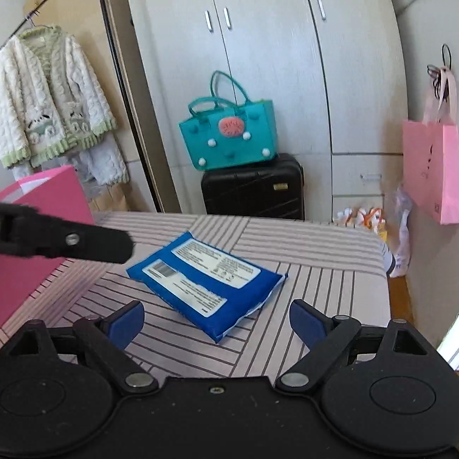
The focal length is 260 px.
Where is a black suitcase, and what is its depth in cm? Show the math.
Position in the image: (254, 190)
Edges: (201, 186), (303, 186)
Apparent size = 303 - 201 = 102 px
Real size ≈ 35.1 cm
Depth = focal length · real size / apparent size = 260 · 35.1 / 102 = 89.5 cm
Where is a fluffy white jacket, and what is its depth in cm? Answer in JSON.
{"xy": [44, 102], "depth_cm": 78.6}
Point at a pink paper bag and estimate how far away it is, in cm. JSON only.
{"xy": [434, 169], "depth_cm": 50.0}
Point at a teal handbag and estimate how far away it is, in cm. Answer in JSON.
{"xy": [228, 139], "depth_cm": 82.7}
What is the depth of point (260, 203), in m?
0.89
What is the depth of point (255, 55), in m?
0.78
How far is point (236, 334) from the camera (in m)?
0.18
